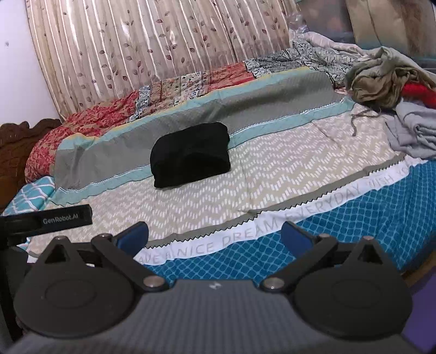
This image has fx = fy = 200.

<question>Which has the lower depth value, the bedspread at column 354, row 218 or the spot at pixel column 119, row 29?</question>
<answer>the bedspread at column 354, row 218</answer>
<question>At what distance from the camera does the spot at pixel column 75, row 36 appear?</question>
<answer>100.1 centimeters</answer>
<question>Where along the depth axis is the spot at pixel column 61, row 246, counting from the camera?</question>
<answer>6.6 centimeters</answer>
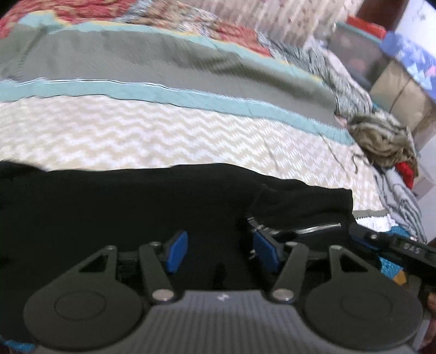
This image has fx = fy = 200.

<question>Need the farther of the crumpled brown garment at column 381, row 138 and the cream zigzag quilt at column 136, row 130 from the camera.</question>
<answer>the crumpled brown garment</answer>
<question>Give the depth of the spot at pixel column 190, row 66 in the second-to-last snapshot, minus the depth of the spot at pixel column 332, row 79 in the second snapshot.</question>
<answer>47.3 centimeters</answer>
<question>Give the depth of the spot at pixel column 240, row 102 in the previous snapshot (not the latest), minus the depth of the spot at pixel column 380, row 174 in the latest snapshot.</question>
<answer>19.8 centimeters</answer>
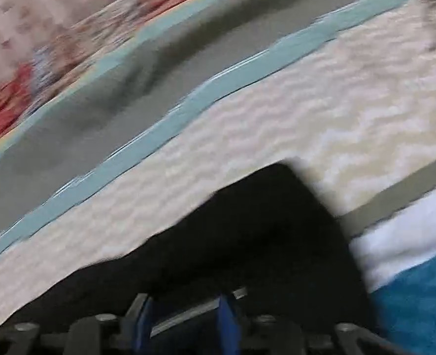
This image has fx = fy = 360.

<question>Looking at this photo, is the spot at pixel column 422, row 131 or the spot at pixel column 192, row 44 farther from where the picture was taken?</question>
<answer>the spot at pixel column 192, row 44</answer>
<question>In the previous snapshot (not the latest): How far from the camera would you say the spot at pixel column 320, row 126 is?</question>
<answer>57.3 centimeters</answer>
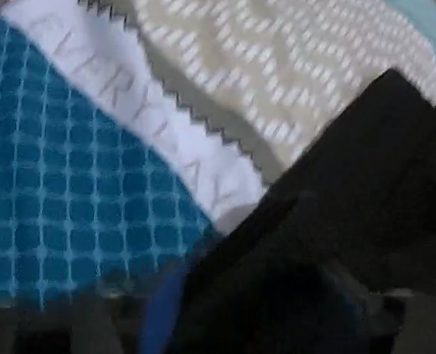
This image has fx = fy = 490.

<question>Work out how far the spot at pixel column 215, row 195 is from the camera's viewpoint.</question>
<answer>22.4 centimeters</answer>
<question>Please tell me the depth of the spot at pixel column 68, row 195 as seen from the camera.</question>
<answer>18.7 centimeters</answer>
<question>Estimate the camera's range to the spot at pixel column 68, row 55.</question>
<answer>22.0 centimeters</answer>
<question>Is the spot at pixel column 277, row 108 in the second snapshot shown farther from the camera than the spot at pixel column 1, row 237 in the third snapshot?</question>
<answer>no</answer>
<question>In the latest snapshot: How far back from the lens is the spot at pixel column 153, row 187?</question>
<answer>20.4 centimeters</answer>
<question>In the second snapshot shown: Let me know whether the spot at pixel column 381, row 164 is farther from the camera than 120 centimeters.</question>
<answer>no</answer>
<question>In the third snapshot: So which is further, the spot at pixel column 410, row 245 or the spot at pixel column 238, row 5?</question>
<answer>the spot at pixel column 238, row 5</answer>
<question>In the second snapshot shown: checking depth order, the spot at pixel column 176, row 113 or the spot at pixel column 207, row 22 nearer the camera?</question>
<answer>the spot at pixel column 176, row 113</answer>
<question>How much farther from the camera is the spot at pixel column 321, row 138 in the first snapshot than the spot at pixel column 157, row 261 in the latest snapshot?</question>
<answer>24.4 centimeters</answer>
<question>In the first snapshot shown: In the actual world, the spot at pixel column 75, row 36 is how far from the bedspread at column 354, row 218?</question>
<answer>185.5 centimeters</answer>
